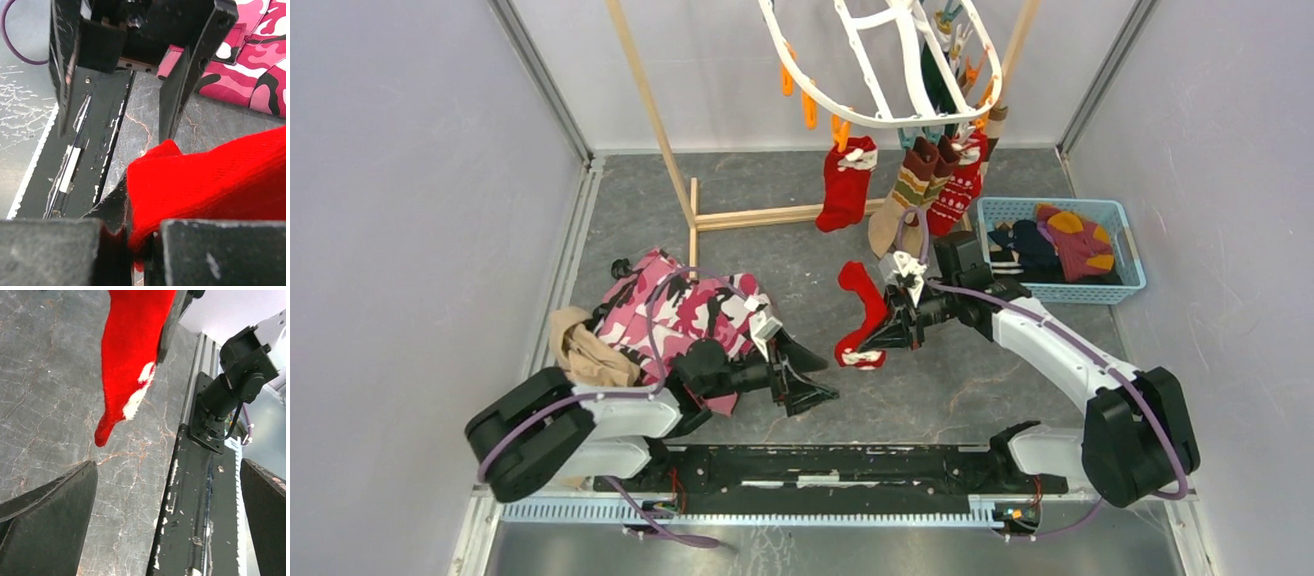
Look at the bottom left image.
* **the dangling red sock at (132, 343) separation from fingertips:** 3 inches.
